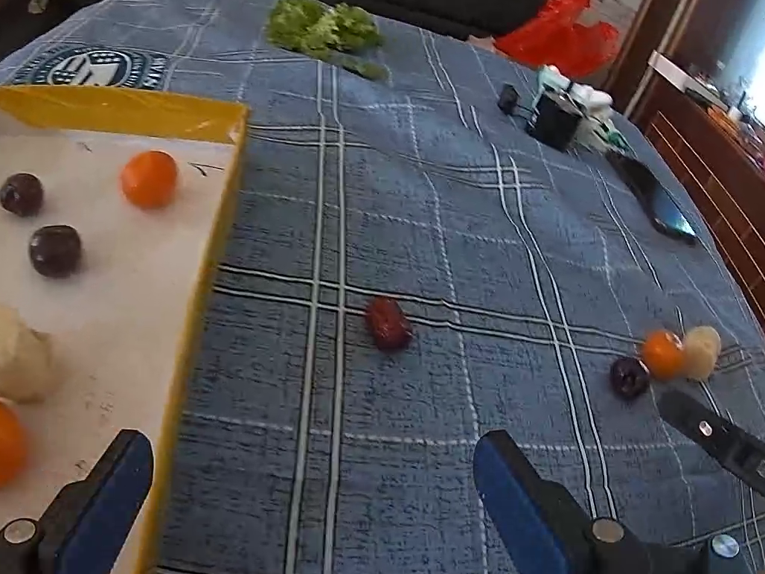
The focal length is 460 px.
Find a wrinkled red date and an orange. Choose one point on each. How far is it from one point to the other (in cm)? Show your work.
Wrinkled red date: at (388, 327), depth ~ 22.2 cm
Orange: at (149, 176), depth ~ 24.1 cm
Gap across the image ~ 15.5 cm
Depth gap = 24.1 - 22.2 = 1.9 cm
Total distance = sqrt(gap across the image**2 + depth gap**2) = sqrt(15.5**2 + 1.9**2) = 15.6 cm
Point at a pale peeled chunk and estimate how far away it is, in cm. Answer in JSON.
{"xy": [8, 357], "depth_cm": 13.5}
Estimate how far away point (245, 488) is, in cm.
17.2
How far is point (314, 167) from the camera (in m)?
0.319
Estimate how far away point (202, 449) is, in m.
0.178
